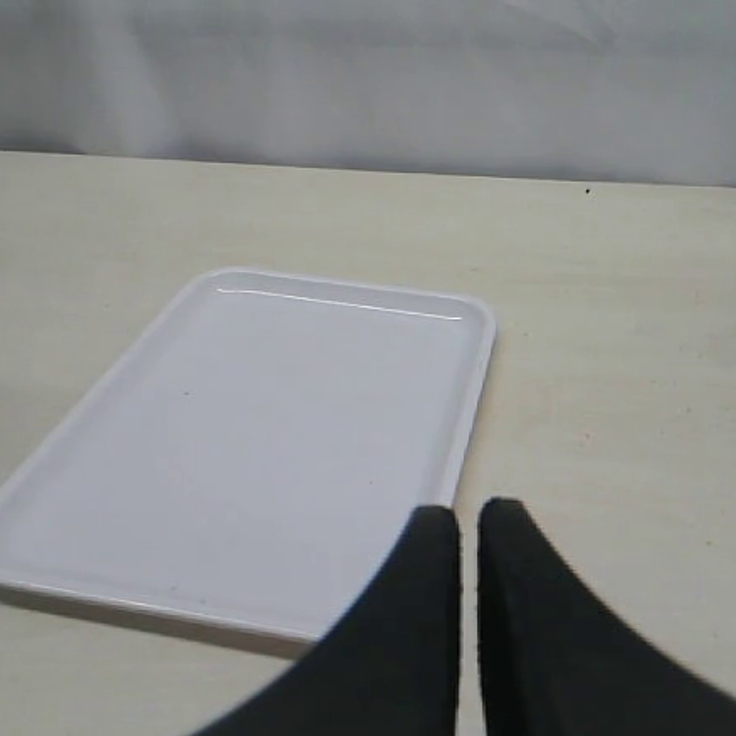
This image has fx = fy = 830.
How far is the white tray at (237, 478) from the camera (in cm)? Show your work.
Real size: about 19.6 cm
Edge pixels: (70, 412), (456, 482)
Size in the image = sqrt((456 - 70)^2 + (482 - 412)^2) = 392 px
Distance = focal length * real size / size in the image = 830 * 19.6 / 392 = 41.5 cm
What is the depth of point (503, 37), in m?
0.624
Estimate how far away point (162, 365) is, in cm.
46.4
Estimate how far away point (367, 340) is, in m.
0.490
